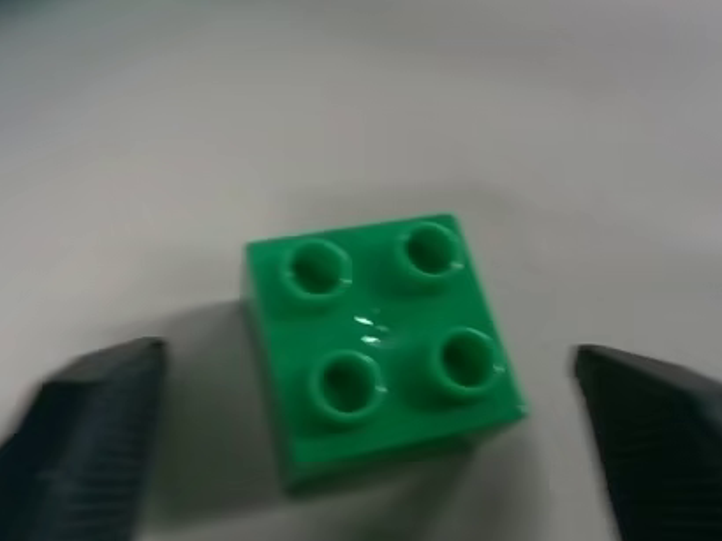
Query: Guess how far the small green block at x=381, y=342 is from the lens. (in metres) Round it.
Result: 0.09 metres
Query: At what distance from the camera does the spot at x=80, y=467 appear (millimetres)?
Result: 66 millimetres
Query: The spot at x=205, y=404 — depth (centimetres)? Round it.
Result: 10 centimetres
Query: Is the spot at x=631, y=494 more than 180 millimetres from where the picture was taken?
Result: no
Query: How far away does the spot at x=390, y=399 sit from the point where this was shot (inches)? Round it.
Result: 4 inches
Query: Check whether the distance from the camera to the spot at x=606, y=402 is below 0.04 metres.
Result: no
